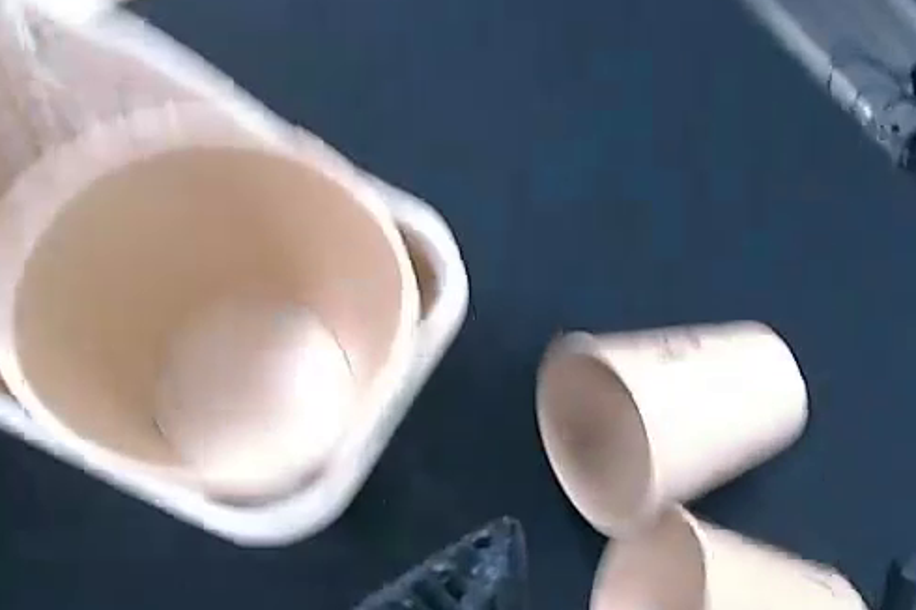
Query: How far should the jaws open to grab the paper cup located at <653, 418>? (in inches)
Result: 2.7 inches
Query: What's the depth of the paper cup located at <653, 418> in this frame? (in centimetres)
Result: 30.2 centimetres
